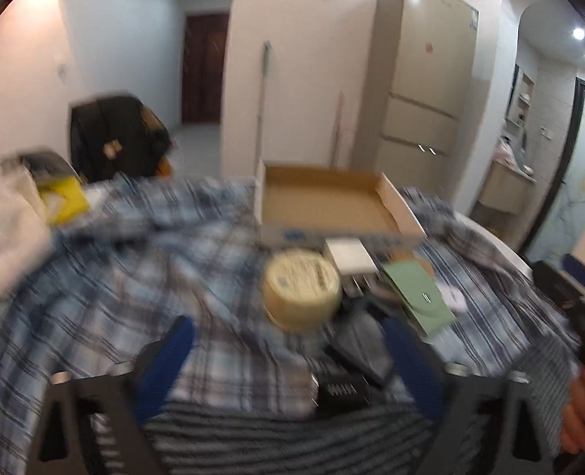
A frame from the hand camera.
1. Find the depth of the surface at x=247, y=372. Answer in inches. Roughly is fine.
7 inches
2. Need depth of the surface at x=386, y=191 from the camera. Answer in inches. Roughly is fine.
18 inches
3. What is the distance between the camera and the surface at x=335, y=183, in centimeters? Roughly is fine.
47 centimeters
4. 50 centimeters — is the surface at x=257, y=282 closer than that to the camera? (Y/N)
Y
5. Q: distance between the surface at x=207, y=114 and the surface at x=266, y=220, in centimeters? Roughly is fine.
420 centimeters
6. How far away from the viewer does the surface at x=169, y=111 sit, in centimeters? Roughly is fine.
320 centimeters
